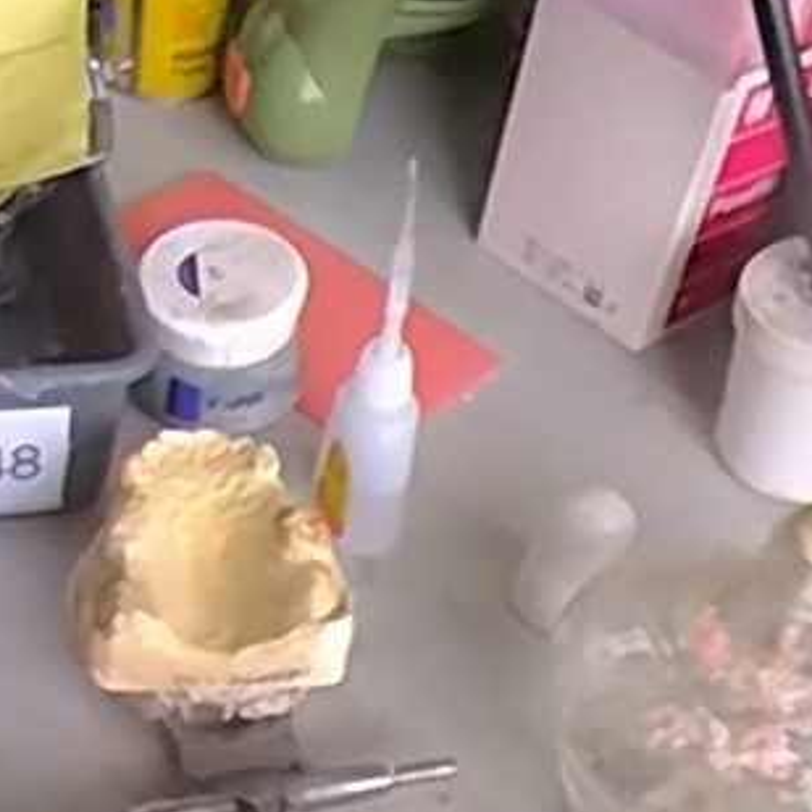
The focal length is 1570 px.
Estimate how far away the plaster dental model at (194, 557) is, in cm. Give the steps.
Opposite edges: (203, 429), (203, 721)
Actual size ≈ 7.6 cm
Apparent size = 721 - 429 = 292 px
Distance from the camera = focal length × actual size / apparent size = 1570 × 7.6 / 292 = 40.9 cm
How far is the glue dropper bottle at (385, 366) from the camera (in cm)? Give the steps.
Opposite edges: (412, 159), (350, 558)
Actual size ≈ 11.3 cm
Apparent size = √((412 - 350)² + (558 - 159)²) = 404 px
Distance from the camera = focal length × actual size / apparent size = 1570 × 11.3 / 404 = 43.9 cm
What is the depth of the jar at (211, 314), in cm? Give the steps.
Opposite edges: (222, 219), (222, 432)
Actual size ≈ 6.6 cm
Apparent size = 432 - 219 = 213 px
Distance from the camera = focal length × actual size / apparent size = 1570 × 6.6 / 213 = 48.6 cm
